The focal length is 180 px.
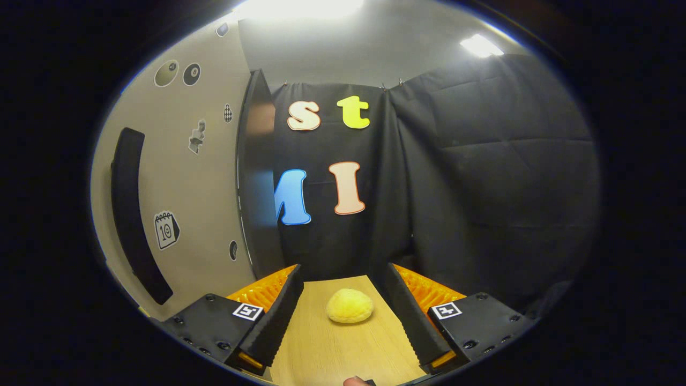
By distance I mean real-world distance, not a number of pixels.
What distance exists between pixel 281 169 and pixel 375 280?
76.9 cm

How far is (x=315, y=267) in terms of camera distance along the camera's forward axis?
2.346ft

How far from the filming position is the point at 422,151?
755 mm

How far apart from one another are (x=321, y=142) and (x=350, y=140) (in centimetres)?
14.8

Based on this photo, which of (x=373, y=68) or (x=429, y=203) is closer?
(x=429, y=203)

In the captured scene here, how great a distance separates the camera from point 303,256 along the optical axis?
70.7 centimetres

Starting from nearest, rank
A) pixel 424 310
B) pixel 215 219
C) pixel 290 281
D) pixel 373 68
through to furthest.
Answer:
pixel 424 310 < pixel 290 281 < pixel 215 219 < pixel 373 68

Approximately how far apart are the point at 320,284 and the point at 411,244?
19.17 inches

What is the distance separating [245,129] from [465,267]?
3.171ft

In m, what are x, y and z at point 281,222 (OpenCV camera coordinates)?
(-0.274, 0.128, 0.697)

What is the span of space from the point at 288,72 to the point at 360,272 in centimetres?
141.8

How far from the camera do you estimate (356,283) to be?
25.16 inches

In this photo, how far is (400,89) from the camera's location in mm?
830

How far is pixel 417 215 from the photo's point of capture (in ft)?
2.470

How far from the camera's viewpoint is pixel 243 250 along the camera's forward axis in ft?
0.996

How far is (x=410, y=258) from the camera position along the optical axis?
0.769m

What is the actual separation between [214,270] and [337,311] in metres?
0.380

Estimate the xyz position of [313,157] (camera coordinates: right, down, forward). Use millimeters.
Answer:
(-141, -209, 767)

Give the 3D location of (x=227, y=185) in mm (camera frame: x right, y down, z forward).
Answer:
(-224, -24, 271)

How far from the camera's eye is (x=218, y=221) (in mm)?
231

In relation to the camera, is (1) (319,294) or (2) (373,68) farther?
(2) (373,68)

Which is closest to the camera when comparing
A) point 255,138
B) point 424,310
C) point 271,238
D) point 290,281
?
point 424,310

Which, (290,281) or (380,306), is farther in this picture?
(380,306)
